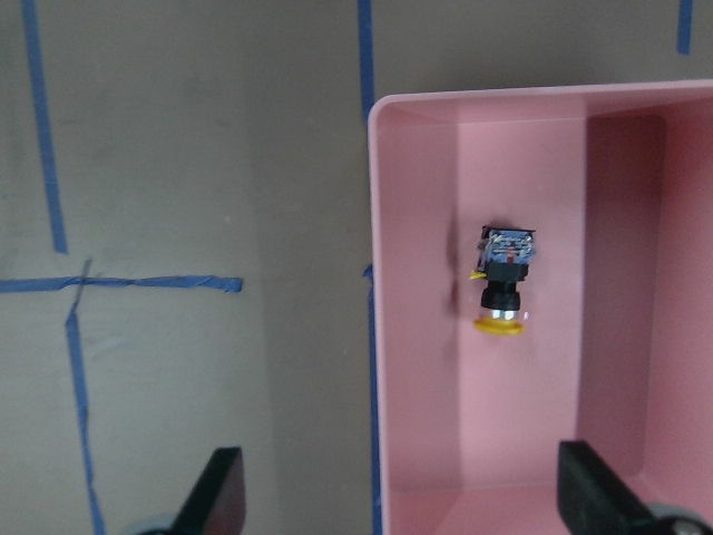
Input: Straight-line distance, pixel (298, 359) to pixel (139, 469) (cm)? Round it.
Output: Approximately 16 cm.
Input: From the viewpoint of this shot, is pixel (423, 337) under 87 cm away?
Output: Yes.
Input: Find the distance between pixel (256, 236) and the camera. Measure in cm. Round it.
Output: Approximately 39 cm.
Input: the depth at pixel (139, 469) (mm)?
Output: Approximately 426 mm.
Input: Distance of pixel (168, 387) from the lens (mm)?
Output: Approximately 413 mm.
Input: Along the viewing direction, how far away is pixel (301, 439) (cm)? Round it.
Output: Approximately 42 cm.
